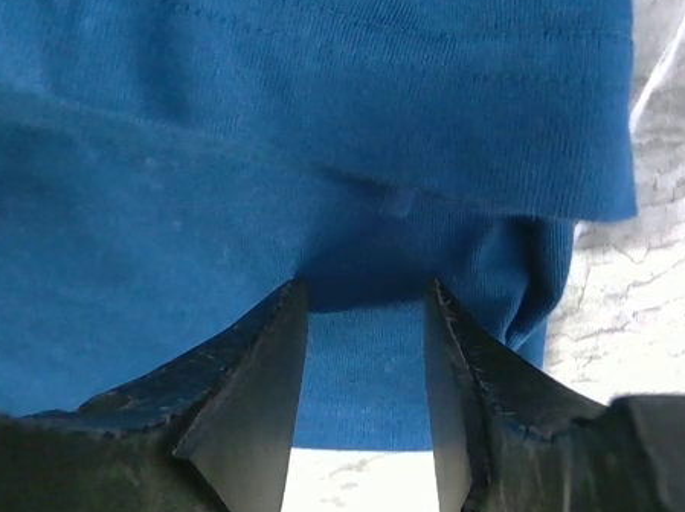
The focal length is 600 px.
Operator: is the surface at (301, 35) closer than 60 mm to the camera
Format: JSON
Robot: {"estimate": false}
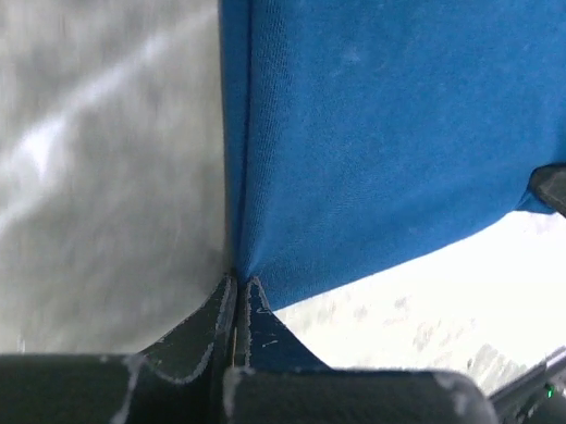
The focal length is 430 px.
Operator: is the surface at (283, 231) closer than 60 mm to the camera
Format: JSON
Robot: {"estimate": false}
